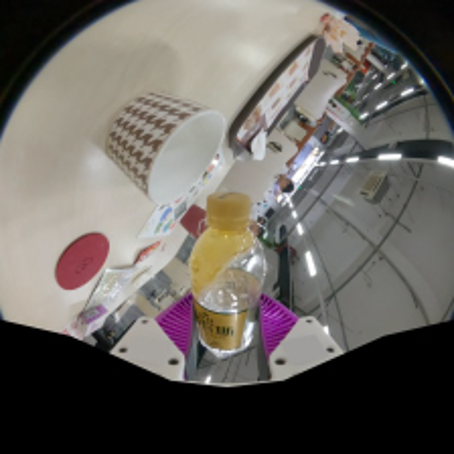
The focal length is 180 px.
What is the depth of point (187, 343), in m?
0.076
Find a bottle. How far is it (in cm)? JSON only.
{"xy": [228, 266], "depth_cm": 9.3}
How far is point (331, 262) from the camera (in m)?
4.079
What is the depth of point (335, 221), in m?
4.859
